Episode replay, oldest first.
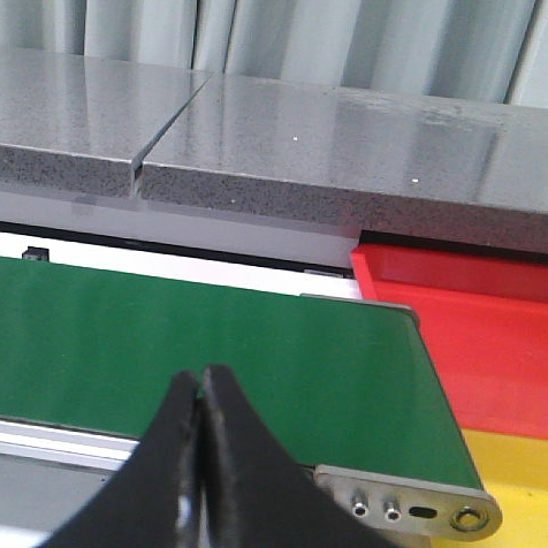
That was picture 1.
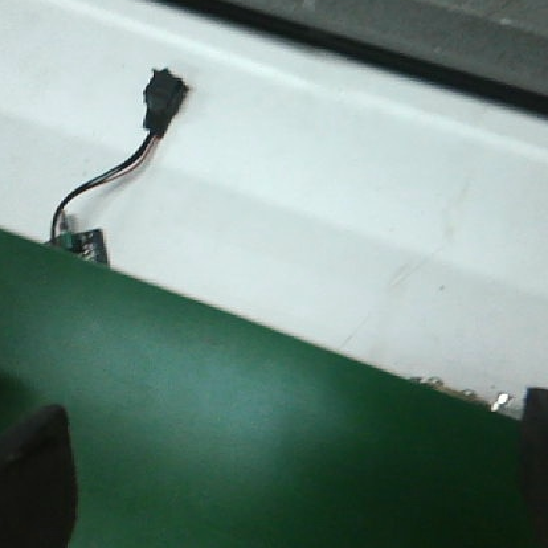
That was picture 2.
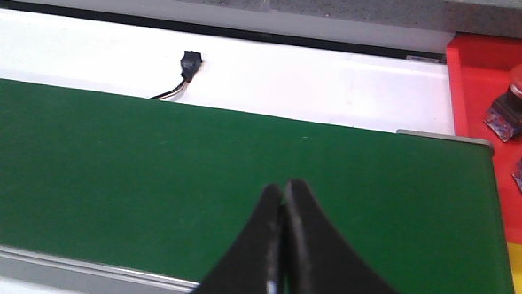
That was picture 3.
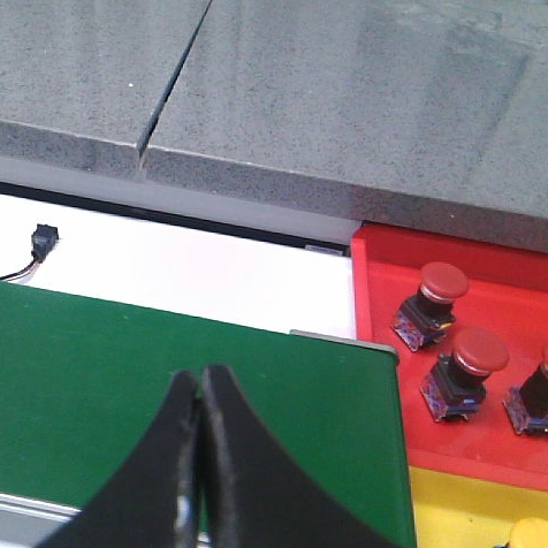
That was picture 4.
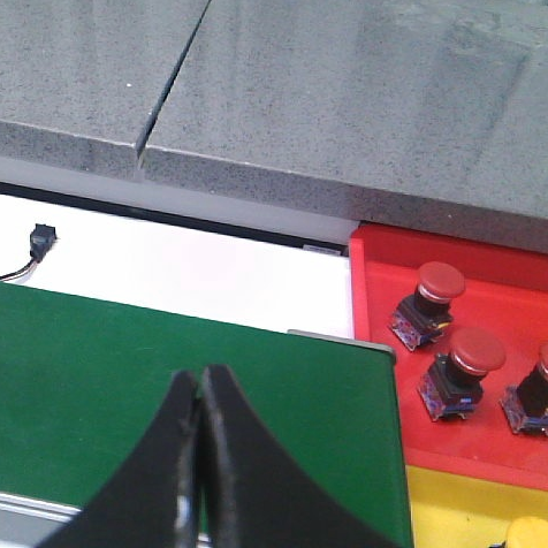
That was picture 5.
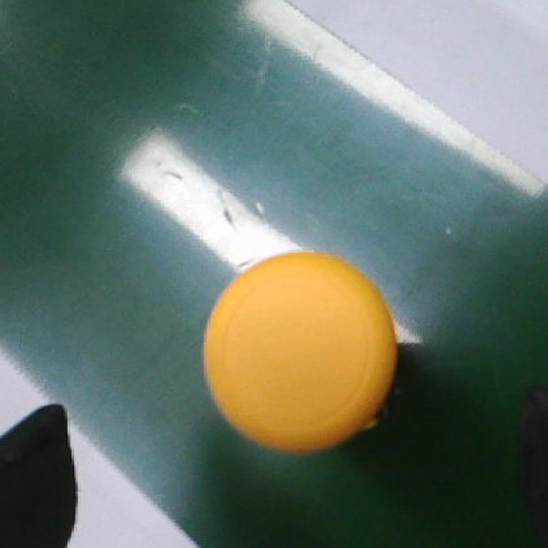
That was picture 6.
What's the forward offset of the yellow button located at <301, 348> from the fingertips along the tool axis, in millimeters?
12 mm
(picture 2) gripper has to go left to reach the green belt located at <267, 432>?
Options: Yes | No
Yes
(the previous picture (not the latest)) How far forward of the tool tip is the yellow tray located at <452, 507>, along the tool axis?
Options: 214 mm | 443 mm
214 mm
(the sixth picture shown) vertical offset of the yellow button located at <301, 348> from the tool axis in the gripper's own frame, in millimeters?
13 mm up
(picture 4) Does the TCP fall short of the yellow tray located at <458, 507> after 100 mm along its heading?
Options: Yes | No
Yes
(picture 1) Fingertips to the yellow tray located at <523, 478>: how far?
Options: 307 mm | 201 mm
307 mm
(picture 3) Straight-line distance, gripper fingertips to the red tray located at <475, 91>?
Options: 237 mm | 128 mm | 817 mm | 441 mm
441 mm
